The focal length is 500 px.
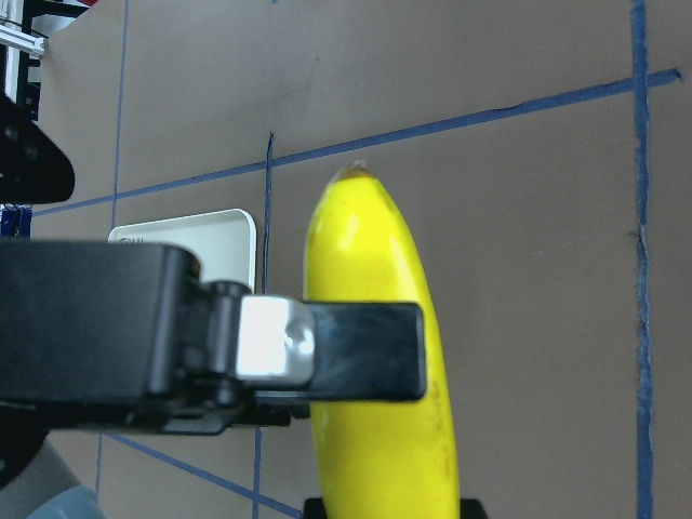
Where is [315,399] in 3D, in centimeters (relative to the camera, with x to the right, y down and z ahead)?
(-0.7, 3.1, 10.9)

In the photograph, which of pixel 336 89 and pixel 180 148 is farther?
pixel 180 148

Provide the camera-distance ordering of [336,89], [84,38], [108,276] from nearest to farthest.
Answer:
[108,276] < [336,89] < [84,38]

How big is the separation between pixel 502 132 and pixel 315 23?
0.284m

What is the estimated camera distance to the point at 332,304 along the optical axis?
0.371 ft

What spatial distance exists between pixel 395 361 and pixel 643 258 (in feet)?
1.022

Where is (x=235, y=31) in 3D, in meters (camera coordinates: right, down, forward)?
(-0.153, -0.308, 0.681)

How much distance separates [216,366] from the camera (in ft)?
0.337

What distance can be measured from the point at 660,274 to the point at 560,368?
9.7 cm

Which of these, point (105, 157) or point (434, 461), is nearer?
point (434, 461)

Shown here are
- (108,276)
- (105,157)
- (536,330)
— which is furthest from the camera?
(105,157)

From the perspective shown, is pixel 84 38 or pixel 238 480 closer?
pixel 238 480

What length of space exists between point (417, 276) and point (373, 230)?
1.9 cm

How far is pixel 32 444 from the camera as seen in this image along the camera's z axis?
0.155m

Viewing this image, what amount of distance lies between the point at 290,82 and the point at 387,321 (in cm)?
54.3

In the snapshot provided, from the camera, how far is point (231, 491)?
61.1 centimetres

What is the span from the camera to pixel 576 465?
0.368 metres

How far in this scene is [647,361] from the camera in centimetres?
34.4

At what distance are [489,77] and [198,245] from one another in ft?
1.454

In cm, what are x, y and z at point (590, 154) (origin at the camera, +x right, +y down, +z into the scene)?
(18.4, -7.8, 37.7)

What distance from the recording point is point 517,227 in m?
0.410

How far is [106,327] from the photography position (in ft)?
0.317

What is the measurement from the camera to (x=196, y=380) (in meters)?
0.103
